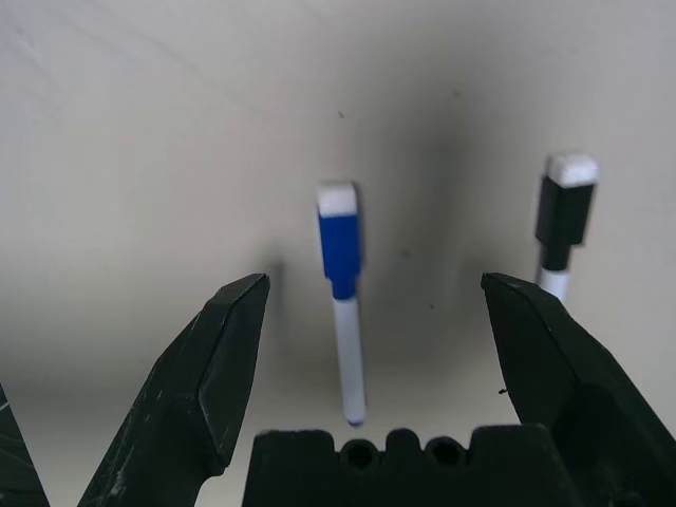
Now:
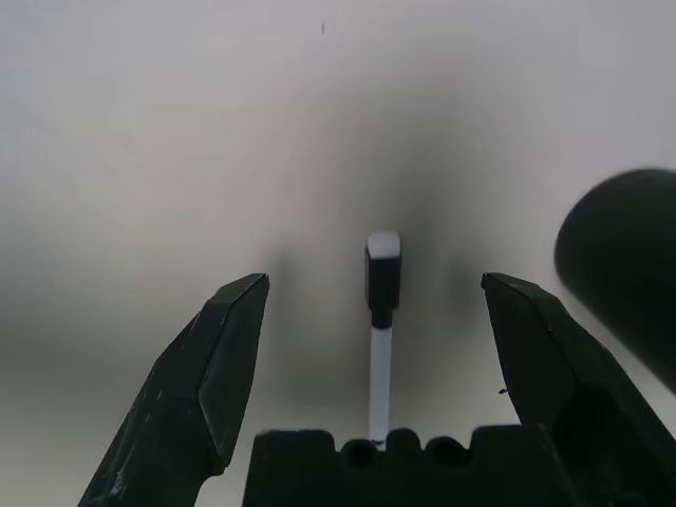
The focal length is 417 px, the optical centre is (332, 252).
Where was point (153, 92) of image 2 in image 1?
[320, 26]
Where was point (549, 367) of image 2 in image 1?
on the gripper
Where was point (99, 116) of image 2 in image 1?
[256, 64]
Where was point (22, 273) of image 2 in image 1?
[170, 254]
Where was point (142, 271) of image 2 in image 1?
[296, 242]
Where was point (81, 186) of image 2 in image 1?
[234, 150]
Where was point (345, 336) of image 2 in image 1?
hidden
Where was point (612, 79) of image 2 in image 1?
out of view
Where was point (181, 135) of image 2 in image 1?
[349, 78]
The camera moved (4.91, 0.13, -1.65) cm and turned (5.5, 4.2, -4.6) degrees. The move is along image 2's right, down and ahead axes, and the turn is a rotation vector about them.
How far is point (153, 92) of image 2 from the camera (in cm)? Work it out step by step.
In image 1: (320, 26)
Lens distortion: small
Without the rotation = (320, 26) rotated by (-5.5, -4.2, 4.6) degrees = (306, 73)
Parallax in x = 306 − 153 = 153 px
Pixels from centre = 306 − 332 = -26 px
Depth = (focal length × move right − pixels from centre × move ahead) ÷ parallax = (417 × 4.91 − (-26) × (-1.65)) ÷ 153 = (2047.47 − 42.9) ÷ 153 = 2004.57 ÷ 153 = 13.1 cm
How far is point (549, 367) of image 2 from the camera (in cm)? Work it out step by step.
In image 1: it moves with the camera, so can't triangulate
Estimated depth ≈ 8.6 cm
